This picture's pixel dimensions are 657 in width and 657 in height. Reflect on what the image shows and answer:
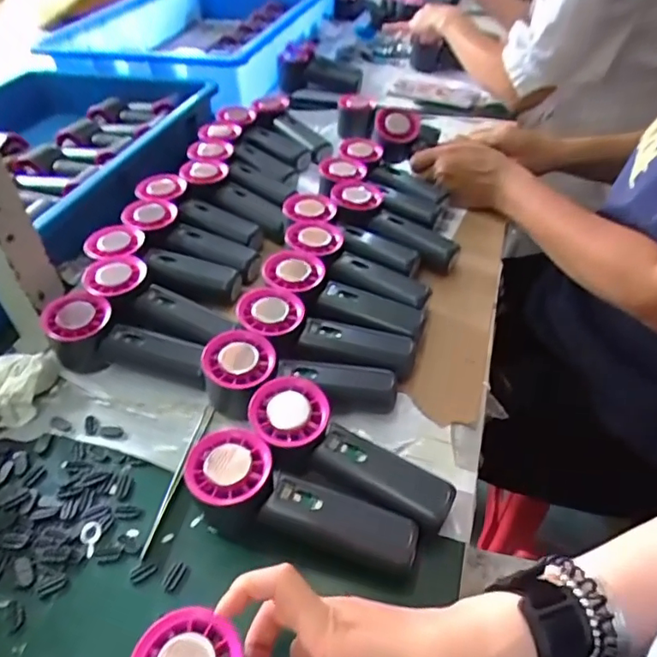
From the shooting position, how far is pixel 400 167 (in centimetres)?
71.2

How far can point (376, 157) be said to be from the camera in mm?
697

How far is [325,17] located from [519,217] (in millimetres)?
810

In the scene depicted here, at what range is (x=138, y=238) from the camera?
552 mm

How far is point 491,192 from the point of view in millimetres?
653

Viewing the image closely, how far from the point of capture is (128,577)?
358 millimetres

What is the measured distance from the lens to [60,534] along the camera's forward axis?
1.228 feet

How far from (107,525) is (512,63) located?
35.12 inches

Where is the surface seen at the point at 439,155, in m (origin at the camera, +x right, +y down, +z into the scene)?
(0.139, -0.216, 0.671)

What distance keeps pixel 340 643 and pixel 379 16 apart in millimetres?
1386

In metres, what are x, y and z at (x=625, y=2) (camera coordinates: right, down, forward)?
(0.498, -0.546, 0.906)

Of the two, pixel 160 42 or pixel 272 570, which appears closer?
pixel 272 570

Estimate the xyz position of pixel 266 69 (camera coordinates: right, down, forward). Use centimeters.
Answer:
(-10.8, -45.1, 93.6)

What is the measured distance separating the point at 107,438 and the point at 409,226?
0.372m

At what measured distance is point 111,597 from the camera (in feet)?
1.144

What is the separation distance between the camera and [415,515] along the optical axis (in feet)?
1.194

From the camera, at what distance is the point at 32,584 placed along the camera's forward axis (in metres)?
0.353

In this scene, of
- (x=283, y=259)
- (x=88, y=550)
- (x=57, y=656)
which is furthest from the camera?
(x=283, y=259)

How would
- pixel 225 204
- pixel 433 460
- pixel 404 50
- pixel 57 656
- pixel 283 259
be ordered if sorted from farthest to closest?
pixel 404 50 → pixel 225 204 → pixel 283 259 → pixel 433 460 → pixel 57 656

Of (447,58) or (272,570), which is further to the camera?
(447,58)

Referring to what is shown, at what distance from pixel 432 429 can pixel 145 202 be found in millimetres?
397

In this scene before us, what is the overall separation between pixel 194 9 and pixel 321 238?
109.8cm

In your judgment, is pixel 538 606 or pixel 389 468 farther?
pixel 389 468
